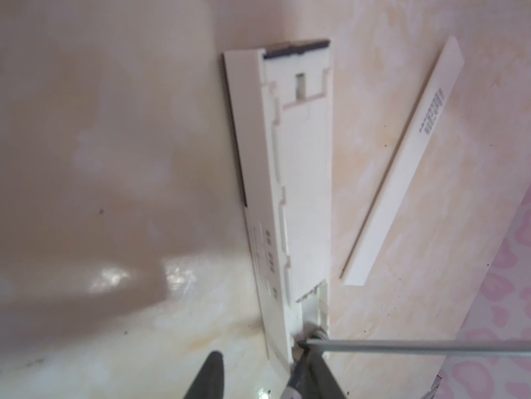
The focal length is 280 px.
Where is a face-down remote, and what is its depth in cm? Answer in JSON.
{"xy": [282, 201], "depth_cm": 9.3}
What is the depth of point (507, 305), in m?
0.55
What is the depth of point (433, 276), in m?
0.31
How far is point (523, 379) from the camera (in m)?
0.53
